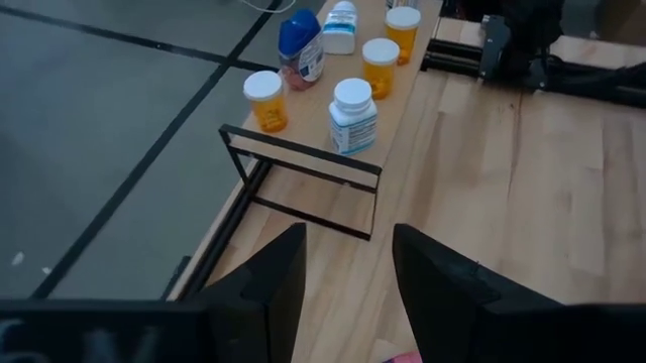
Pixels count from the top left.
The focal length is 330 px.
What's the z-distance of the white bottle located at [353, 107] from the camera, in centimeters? 33.6 centimeters or so.
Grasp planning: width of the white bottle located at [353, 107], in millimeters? Somewhere near 49 millimeters.
